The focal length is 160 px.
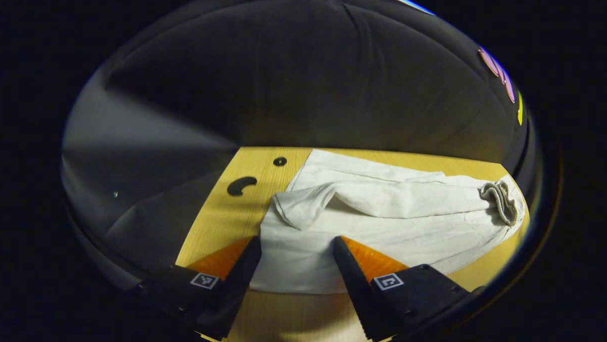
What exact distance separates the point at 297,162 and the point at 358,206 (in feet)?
0.466

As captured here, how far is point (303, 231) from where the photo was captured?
0.158 metres

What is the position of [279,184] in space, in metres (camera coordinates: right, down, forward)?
(-0.035, 0.023, 0.232)

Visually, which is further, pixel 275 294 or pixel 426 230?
pixel 426 230

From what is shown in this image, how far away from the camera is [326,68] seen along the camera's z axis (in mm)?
168

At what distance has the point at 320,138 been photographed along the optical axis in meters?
0.281

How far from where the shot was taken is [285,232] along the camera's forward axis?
15.6 cm

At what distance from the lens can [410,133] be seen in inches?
10.30

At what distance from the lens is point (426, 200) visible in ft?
0.580

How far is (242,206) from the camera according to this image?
0.664 ft

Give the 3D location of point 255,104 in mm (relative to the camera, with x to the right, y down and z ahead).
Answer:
(-71, -113, 215)

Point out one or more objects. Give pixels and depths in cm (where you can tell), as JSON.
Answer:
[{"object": "wooden table", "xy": [219, 225], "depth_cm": 17.8}, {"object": "ribbed waistband", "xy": [503, 202]}, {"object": "crescent-shaped cutout", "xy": [241, 185], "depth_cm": 23.1}]

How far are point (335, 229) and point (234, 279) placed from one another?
120 millimetres

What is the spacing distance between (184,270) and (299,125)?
25.9 cm

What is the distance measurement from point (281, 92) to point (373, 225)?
0.231m

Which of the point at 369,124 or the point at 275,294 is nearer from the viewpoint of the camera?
the point at 275,294

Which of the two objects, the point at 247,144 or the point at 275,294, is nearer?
the point at 275,294

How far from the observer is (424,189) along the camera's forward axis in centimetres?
19.0
